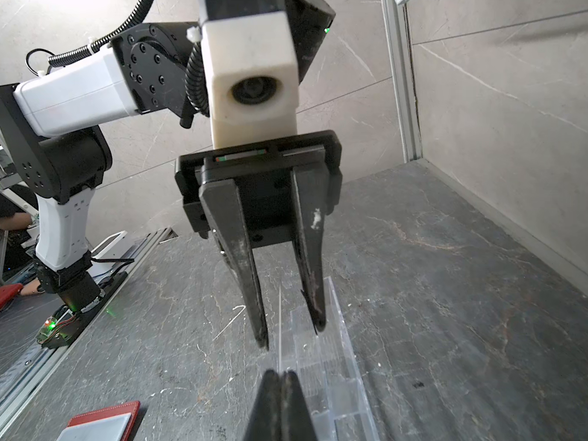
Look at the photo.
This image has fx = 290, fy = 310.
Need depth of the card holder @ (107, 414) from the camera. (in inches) 13.2 in.
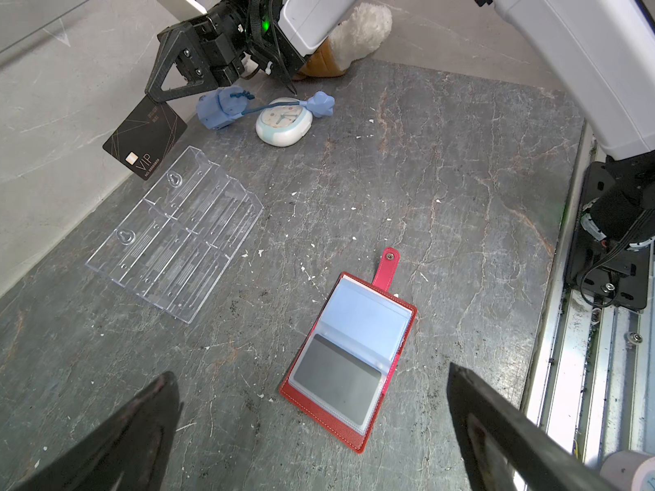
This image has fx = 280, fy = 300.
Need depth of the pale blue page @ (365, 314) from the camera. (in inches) 13.6 in.
